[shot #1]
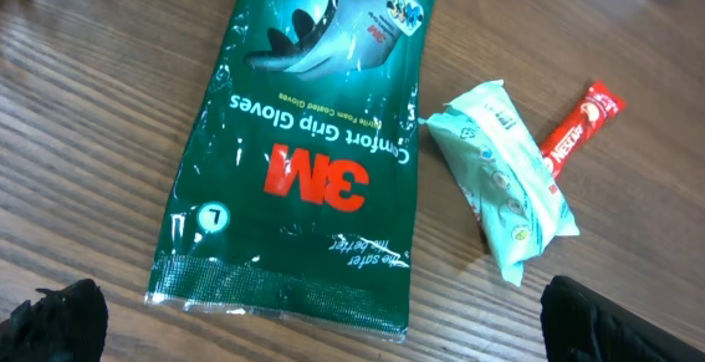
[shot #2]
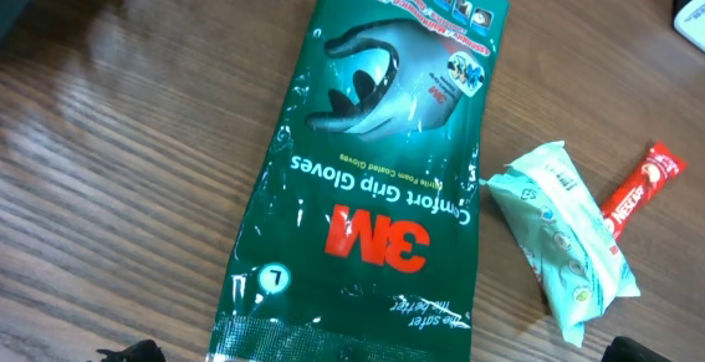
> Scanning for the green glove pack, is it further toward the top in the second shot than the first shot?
no
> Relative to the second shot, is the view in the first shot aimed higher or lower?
lower
